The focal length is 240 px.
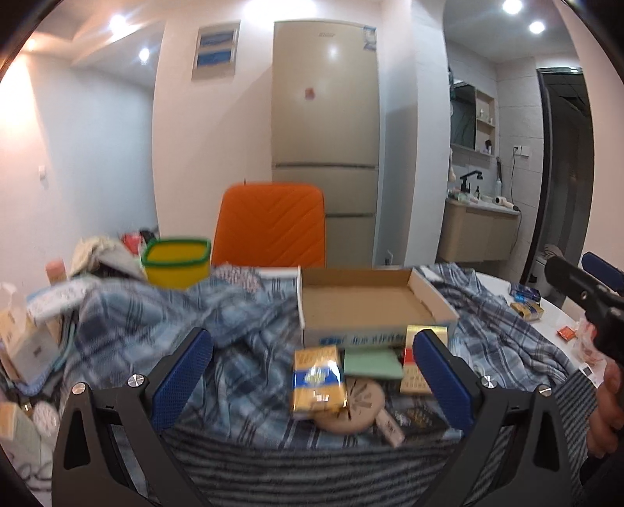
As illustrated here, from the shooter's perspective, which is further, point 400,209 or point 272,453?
point 400,209

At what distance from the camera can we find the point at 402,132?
1237mm

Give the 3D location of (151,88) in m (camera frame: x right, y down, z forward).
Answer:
(-2.295, -2.465, 2.179)

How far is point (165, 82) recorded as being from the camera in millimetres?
1114

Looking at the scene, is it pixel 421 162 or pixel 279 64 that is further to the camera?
pixel 421 162

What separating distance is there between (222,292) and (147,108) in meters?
3.59

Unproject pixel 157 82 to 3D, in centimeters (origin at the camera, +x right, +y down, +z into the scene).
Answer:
(-111.5, -129.2, 109.8)

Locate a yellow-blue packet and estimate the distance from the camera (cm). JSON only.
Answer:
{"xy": [318, 380], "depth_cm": 22.5}

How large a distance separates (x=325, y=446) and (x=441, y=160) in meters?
1.43

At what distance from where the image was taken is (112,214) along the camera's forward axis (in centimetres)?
218.6

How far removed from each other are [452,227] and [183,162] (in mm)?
1851

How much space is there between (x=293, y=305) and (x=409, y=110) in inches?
52.18

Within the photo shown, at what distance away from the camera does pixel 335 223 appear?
45.70 inches

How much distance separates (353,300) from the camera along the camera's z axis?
42.6 cm

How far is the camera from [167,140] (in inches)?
51.36

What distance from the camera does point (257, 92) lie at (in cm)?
126.9

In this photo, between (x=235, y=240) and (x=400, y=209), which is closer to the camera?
(x=235, y=240)

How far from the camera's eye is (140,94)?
203.5 cm
